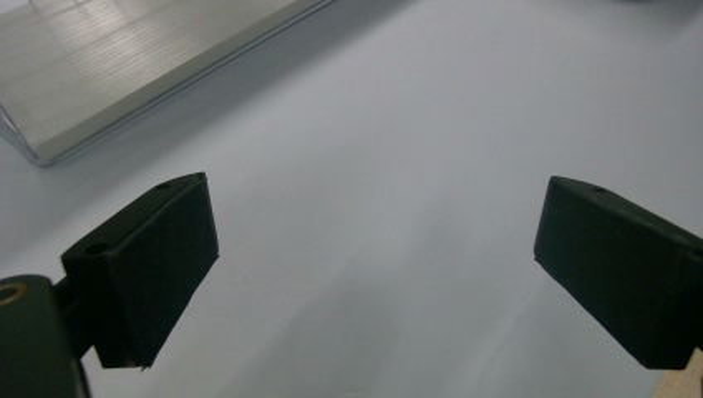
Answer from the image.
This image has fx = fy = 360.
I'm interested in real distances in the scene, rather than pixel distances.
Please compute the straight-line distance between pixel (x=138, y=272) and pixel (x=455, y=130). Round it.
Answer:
0.16 m
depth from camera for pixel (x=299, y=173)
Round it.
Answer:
0.18 m
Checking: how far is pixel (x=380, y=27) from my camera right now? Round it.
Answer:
0.25 m
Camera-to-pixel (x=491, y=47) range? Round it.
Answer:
0.23 m
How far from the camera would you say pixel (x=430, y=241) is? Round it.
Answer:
0.16 m
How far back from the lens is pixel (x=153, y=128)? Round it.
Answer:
0.20 m
